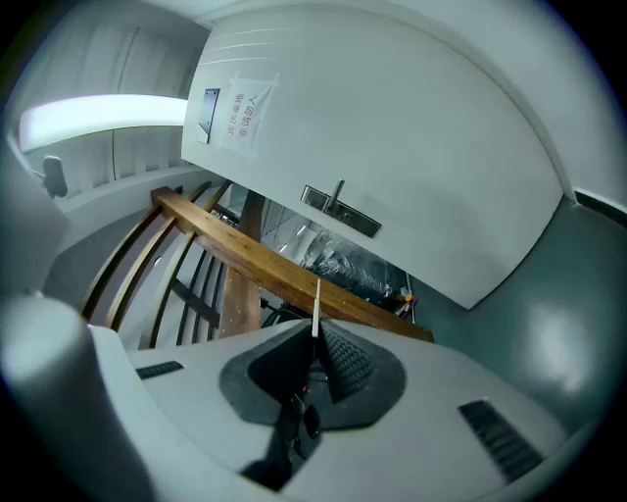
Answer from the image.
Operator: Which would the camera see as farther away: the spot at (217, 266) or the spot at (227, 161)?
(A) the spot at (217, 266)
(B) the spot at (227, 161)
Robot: A
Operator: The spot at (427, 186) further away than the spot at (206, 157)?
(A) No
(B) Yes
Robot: A
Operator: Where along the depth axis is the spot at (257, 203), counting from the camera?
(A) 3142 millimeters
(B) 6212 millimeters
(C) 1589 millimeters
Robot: C
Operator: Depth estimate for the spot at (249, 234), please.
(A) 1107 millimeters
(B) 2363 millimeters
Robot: A
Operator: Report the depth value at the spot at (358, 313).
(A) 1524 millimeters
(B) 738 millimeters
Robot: B
